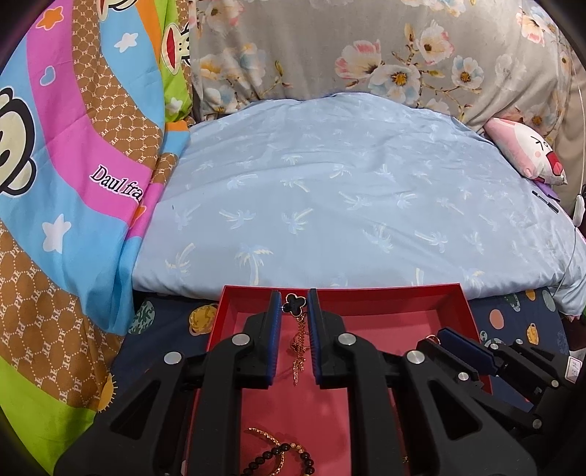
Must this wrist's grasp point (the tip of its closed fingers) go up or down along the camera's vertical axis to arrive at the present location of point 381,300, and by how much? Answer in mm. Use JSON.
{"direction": "down", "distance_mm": 26}

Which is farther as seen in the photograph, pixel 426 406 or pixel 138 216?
pixel 138 216

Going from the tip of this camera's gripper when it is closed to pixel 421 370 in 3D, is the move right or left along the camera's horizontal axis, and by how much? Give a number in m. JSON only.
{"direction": "right", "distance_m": 0.043}

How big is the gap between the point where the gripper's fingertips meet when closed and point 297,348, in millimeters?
95

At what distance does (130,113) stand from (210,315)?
1.424ft

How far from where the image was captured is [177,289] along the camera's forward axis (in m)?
0.22

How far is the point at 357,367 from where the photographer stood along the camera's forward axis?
0.06 meters

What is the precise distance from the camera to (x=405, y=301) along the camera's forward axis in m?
0.20

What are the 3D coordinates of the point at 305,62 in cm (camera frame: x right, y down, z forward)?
(4.5, -65.8, 65.5)

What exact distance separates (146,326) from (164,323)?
29 mm

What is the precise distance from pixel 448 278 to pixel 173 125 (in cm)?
70.0

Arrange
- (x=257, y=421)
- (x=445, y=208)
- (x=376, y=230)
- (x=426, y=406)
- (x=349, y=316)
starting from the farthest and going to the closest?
1. (x=445, y=208)
2. (x=376, y=230)
3. (x=349, y=316)
4. (x=257, y=421)
5. (x=426, y=406)

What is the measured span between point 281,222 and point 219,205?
3.83 inches

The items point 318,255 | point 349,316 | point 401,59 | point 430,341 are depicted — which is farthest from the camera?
point 401,59

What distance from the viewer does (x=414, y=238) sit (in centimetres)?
25.6

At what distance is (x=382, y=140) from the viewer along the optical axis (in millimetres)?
514

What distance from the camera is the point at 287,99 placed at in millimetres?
786

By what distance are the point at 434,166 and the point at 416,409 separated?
519mm

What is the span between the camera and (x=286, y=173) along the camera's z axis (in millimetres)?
371

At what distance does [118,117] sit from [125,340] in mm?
405

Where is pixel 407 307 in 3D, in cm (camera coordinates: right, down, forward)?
(12.1, 7.4, 20.9)

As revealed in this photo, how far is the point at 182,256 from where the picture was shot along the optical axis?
242mm

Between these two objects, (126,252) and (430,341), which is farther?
(126,252)

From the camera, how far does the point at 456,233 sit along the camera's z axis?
0.26 meters

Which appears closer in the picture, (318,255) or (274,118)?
(318,255)

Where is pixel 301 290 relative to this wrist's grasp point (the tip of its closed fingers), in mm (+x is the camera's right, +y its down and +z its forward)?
(8, 11, 63)

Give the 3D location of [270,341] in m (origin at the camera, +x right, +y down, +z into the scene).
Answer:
(-0.009, 0.040, 0.080)
